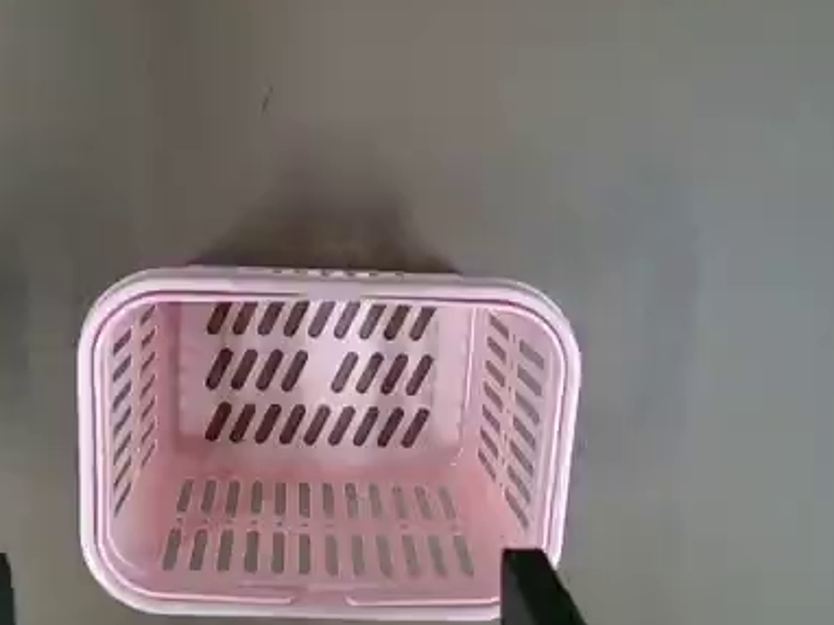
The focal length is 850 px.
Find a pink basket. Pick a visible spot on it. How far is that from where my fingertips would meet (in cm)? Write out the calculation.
Where the fingertips would meet: at (264, 556), depth: about 15.6 cm
Pink basket: at (311, 442), depth: about 62.9 cm
Ahead = object depth - fingertip depth = 62.9 - 15.6 = 47.3 cm
Right of the fingertips: about 0.9 cm
Down from the fingertips: about 8.1 cm
Distance = sqrt(ahead^2 + right^2 + down^2) = sqrt(47.3^2 + 0.9^2 + 8.1^2) = 48.0 cm
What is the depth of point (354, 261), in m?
0.604
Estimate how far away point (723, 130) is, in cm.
58.9
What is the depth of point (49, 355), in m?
0.615
